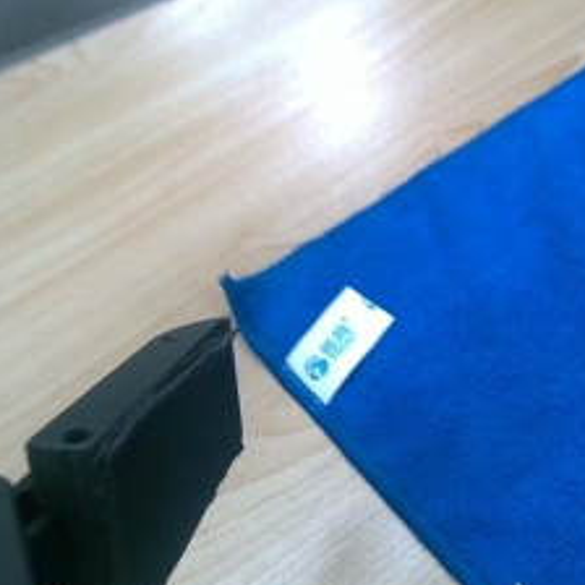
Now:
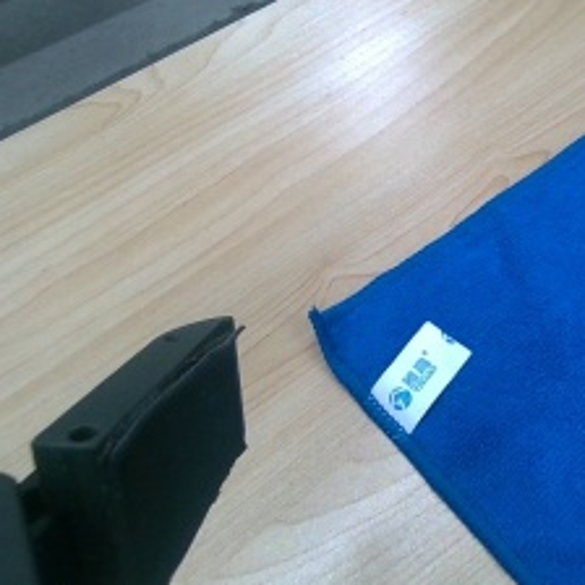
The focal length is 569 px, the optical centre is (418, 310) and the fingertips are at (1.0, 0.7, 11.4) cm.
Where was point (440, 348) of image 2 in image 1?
[360, 314]
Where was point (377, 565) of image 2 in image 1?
[286, 543]
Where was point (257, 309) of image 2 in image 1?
[170, 280]
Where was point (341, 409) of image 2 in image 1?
[254, 381]
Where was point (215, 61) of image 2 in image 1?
[144, 38]
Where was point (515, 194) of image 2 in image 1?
[448, 163]
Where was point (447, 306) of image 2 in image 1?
[371, 273]
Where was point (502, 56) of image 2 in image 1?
[440, 33]
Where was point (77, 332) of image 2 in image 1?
out of view
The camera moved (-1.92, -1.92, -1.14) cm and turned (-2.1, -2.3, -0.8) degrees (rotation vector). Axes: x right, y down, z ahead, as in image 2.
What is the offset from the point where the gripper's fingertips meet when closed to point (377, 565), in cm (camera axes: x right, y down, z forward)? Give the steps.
In image 1: (286, 543)
Lens distortion: small
With the camera's turn undone = (286, 543) rotated by (2.1, 2.3, 0.8) degrees = (309, 515)
Disparity in x = 309 - 377 = -68 px
Pixels from centre = 309 - 418 = -109 px
Depth = (focal length · move right - pixels from centre · move ahead) / disparity = (569 · (-1.92) - (-109) · (-1.14)) / (-68) = (-1092.48 - 124.26) / (-68) = -1216.74 / (-68) = 17.9 cm
Right of the camera = (x - centre x) · depth / focal length = (377 - 418) · 17.9 / 569 = -1.3 cm
Down from the camera = (y - centre y) · depth / focal length = (565 - 310) · 17.9 / 569 = 8.0 cm
Offset = (right, down, depth) - fingertips = (-1.3, 8.0, 17.9) - (1.0, 0.7, 11.4) = (-2.3, 7.3, 6.5) cm
Between the fingers? no
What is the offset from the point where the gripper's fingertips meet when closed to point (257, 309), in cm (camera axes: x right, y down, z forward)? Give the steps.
In image 1: (170, 280)
Lens distortion: small
With the camera's turn undone = (170, 280) rotated by (2.1, 2.3, 0.8) degrees = (197, 256)
Disparity in x = 197 - 257 = -60 px
Pixels from centre = 197 - 418 = -221 px
Depth = (focal length · move right - pixels from centre · move ahead) / disparity = (569 · (-1.92) - (-221) · (-1.14)) / (-60) = (-1092.48 - 251.94) / (-60) = -1344.42 / (-60) = 22.4 cm
Right of the camera = (x - centre x) · depth / focal length = (257 - 418) · 22.4 / 569 = -6.3 cm
Down from the camera = (y - centre y) · depth / focal length = (309 - 310) · 22.4 / 569 = 0.0 cm
Offset = (right, down, depth) - fingertips = (-6.3, 0.0, 22.4) - (1.0, 0.7, 11.4) = (-7.3, -0.7, 11.0) cm
Between the fingers? no
